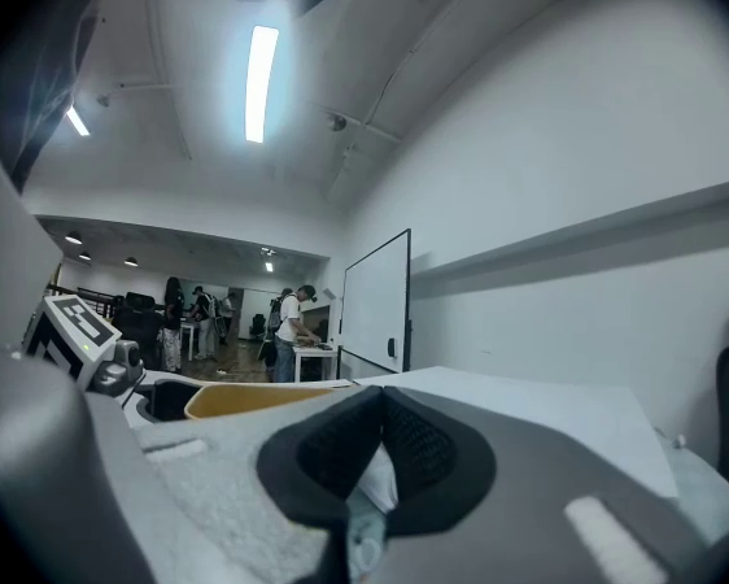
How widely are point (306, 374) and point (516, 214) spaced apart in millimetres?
3481

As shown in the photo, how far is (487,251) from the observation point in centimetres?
85.8

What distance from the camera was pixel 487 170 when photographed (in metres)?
0.870

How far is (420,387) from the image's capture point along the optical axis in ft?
1.109

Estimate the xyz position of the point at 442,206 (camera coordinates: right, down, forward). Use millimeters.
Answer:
(521, -575, 1189)

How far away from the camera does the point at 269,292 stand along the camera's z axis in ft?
17.040

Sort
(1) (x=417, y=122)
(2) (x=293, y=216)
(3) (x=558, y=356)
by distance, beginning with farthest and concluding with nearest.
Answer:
(2) (x=293, y=216), (1) (x=417, y=122), (3) (x=558, y=356)

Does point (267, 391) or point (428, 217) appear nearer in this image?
point (267, 391)

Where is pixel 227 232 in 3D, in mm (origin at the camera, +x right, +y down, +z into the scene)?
(-2064, -871, 2594)

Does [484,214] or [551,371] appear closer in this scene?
[551,371]

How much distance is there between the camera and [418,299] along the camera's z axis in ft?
5.090

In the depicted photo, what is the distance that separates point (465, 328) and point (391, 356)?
0.487 metres

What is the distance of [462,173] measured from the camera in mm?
1041

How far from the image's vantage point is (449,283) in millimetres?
1260

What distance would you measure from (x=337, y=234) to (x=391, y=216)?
5.480 ft

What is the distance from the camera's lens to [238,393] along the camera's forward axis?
0.196m

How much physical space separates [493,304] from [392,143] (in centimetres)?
216.0

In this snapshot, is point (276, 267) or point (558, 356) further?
point (276, 267)

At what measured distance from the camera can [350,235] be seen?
3.006m

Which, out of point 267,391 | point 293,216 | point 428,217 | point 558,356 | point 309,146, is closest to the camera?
point 267,391

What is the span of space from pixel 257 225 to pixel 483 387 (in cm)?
334.9

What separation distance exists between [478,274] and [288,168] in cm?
312.3

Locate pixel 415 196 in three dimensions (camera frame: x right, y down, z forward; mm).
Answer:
(417, -799, 1498)
